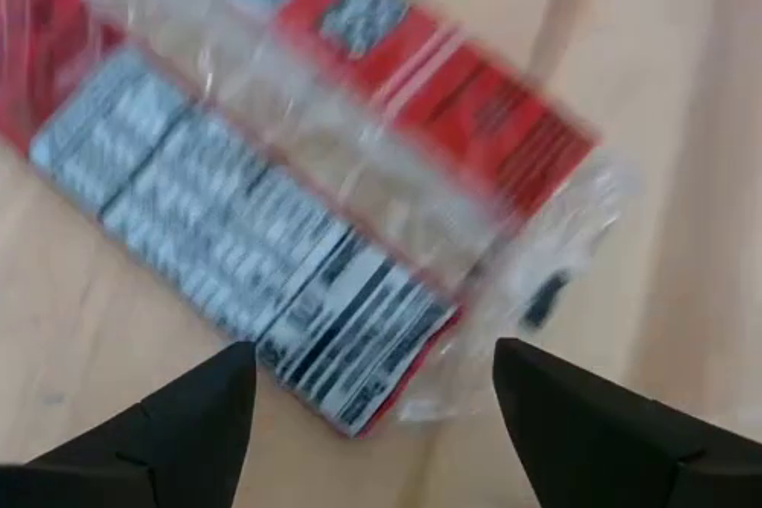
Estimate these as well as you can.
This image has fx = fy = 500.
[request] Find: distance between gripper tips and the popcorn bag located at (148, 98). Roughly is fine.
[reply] 9 centimeters
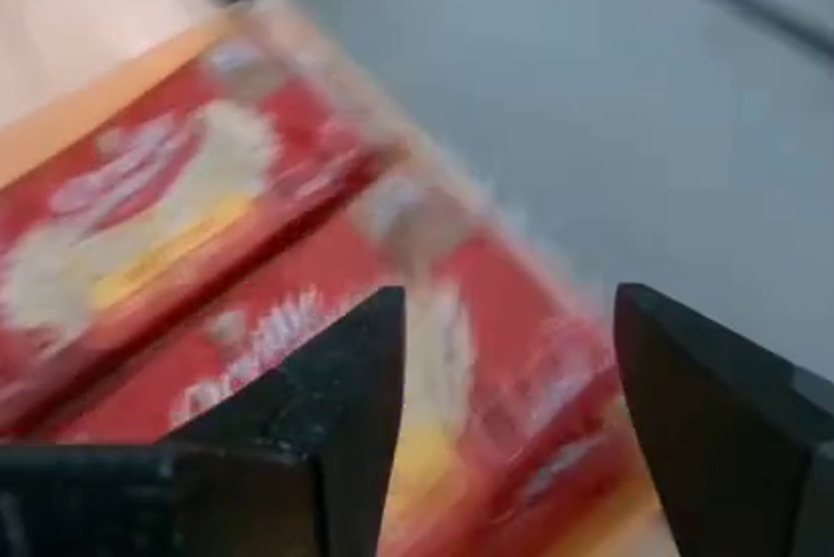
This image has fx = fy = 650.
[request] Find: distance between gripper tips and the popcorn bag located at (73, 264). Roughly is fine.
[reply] 19 centimeters
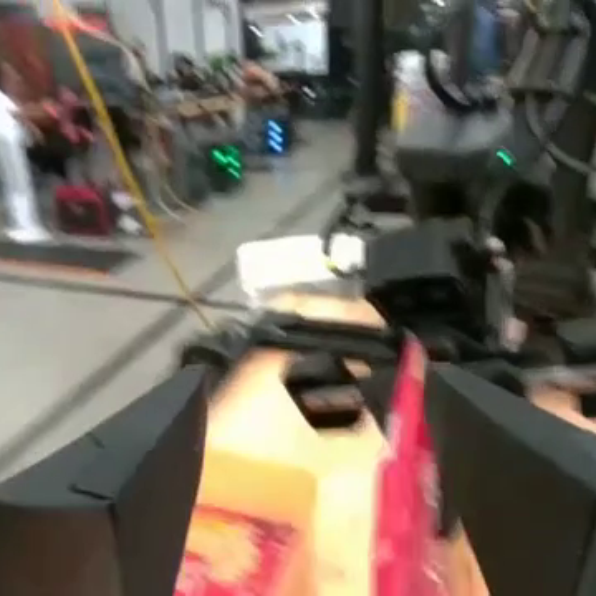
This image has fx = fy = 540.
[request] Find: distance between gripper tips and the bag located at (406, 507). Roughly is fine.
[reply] 10 centimeters
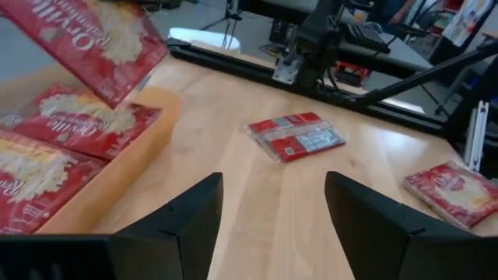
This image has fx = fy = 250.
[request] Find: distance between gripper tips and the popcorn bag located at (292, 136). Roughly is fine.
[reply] 33 centimeters
